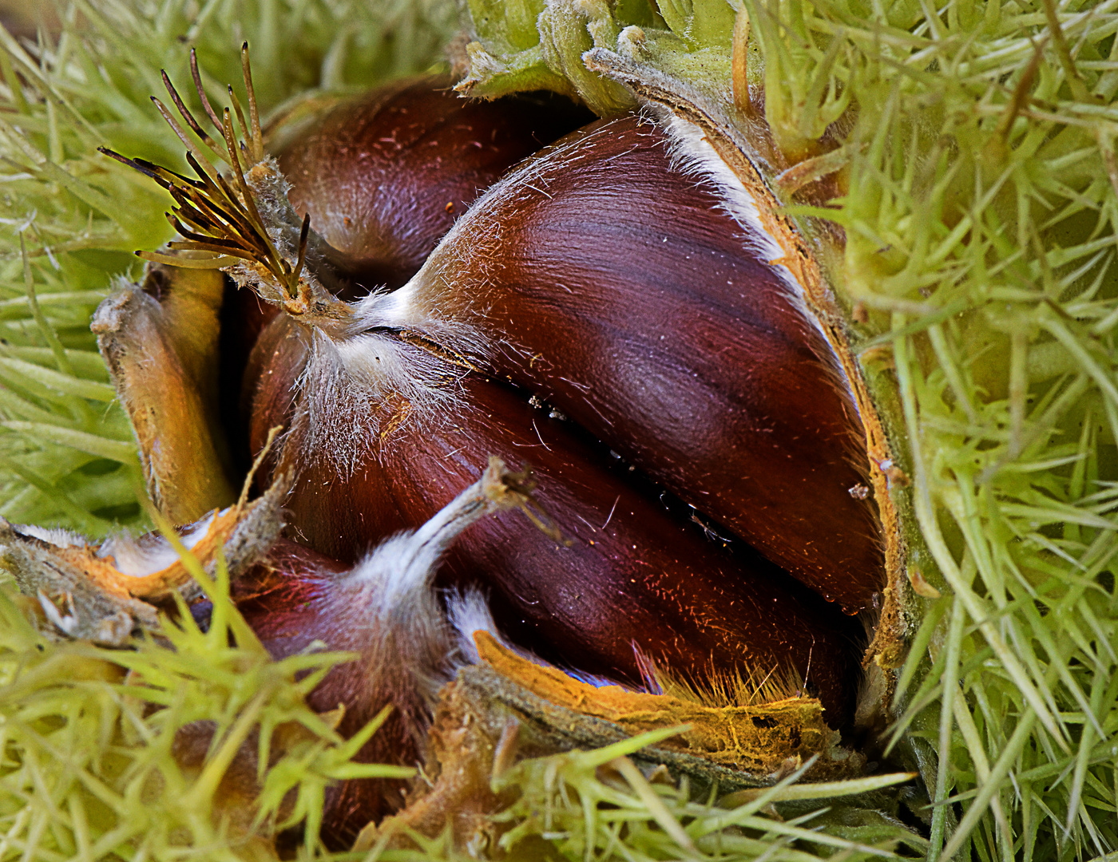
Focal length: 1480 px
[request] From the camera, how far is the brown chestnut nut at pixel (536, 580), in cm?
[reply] About 5.8 cm.
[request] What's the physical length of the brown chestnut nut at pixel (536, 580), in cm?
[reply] About 2.7 cm.
